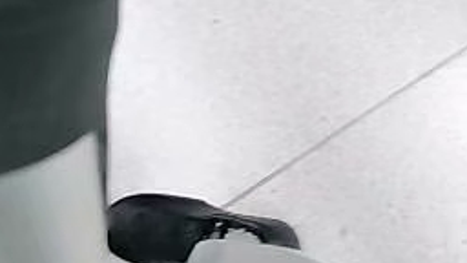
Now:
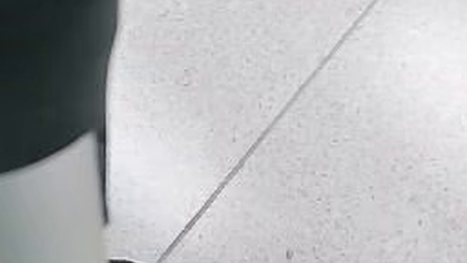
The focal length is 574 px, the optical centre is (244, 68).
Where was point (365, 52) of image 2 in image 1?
[462, 79]
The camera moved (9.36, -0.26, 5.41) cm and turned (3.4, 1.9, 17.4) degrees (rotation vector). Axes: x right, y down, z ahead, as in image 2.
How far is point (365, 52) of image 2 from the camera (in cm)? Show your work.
In image 1: (462, 79)
Lens distortion: small
Corrected for the turn = (462, 79) rotated by (-3.4, -1.9, -17.4) degrees = (439, 50)
Disparity in x = 439 − 365 = 74 px
Pixels from centre = 439 − 244 = 195 px
Depth = (focal length × move right − pixels from centre × move ahead) / disparity = (574 × 9.36 − 195 × 5.41) / 74 = (5372.64 − 1054.95) / 74 = 4317.69 / 74 = 58.3 cm
